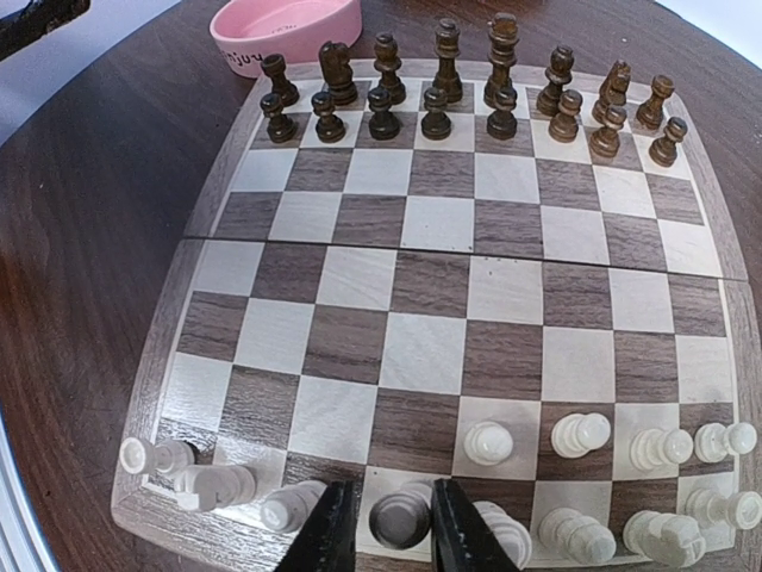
Would lining up on the pink cat-ear bowl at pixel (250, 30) mean heading right? Answer in JSON.
Answer: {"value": false}
From the end effector's own viewpoint, up or down to point at the pink cat-ear bowl? Answer in JSON.
Answer: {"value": "up"}
Please estimate how far the pink cat-ear bowl lies ahead of the gripper tips along its pointing axis. Measure in millimeters. Answer in JSON.
Answer: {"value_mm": 310}
